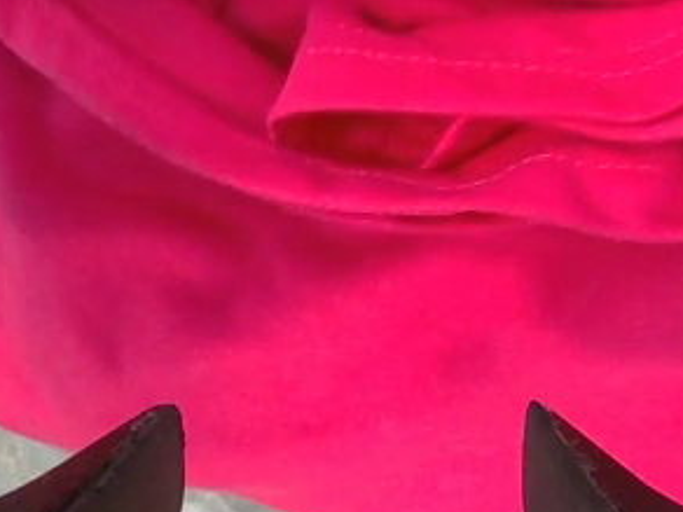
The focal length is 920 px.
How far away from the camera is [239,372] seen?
0.714 ft

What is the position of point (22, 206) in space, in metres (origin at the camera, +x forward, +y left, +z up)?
(0.237, 0.081, 0.012)

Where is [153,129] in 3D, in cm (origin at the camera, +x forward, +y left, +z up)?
(19.2, 3.8, 2.6)

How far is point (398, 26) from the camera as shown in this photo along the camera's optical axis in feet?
0.62

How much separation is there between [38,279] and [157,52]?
0.07 metres

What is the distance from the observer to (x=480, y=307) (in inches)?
7.65

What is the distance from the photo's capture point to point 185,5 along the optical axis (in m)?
0.21

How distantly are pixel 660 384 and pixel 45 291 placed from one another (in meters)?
0.15

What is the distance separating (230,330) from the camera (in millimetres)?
218

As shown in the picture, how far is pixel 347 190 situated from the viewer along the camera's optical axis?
170 mm

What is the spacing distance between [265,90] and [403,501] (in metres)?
0.10

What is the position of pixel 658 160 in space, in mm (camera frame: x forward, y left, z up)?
(144, -50, 15)

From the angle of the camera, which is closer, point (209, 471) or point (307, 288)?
point (307, 288)

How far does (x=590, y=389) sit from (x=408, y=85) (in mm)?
77

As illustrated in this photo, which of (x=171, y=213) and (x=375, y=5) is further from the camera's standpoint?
(x=171, y=213)

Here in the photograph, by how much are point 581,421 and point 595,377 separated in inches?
0.49

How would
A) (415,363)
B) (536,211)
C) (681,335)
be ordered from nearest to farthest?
(536,211) < (681,335) < (415,363)

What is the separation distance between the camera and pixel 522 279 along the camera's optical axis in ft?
0.62

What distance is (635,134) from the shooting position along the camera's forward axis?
0.14 m

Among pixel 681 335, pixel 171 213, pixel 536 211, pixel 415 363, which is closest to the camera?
pixel 536 211

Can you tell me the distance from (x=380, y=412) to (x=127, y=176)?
3.32 inches

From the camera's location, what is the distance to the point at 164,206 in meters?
0.23

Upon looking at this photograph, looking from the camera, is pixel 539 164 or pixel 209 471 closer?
pixel 539 164
